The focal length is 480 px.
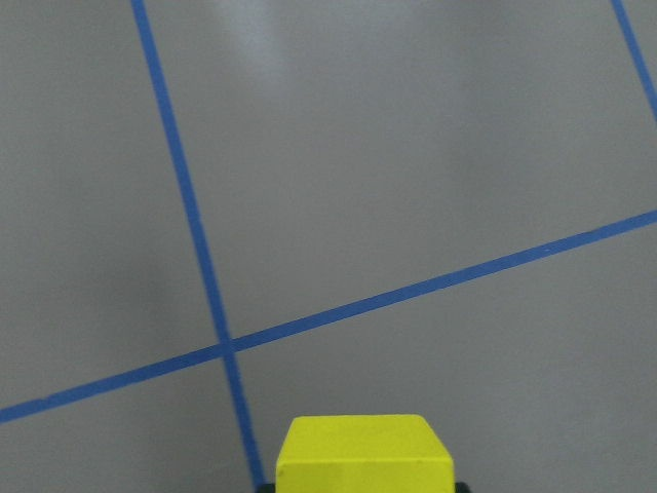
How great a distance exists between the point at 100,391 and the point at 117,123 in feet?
0.635

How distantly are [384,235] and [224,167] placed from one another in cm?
13.2

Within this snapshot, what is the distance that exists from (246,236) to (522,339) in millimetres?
228

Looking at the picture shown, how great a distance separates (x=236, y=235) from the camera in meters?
0.351

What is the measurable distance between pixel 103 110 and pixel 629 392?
0.462 meters

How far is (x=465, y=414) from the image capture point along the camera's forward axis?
0.363 metres

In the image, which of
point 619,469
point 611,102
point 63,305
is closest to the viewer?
point 63,305

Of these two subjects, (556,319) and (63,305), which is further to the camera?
(556,319)

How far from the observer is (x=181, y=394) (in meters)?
0.336

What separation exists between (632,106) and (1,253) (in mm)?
508

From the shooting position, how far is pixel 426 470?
0.130 metres

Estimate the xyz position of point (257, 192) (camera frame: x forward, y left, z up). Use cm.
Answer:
(35.6, 5.3, 4.2)

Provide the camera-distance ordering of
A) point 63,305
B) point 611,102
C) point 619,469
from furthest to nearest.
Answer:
point 611,102, point 619,469, point 63,305

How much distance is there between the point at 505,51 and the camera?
396mm

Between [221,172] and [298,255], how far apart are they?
0.084 meters

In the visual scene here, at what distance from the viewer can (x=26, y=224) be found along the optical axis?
1.115 feet

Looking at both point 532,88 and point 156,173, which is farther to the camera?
point 532,88

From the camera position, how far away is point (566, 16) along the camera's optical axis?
40.4 centimetres

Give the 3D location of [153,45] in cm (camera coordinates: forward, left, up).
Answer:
(36.0, 13.3, 15.4)

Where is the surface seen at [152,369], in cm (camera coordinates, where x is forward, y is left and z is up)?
(33.7, 12.5, -8.5)

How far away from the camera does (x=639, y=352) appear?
1.254ft

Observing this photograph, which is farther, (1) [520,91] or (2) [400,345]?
(1) [520,91]

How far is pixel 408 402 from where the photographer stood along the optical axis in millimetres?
360
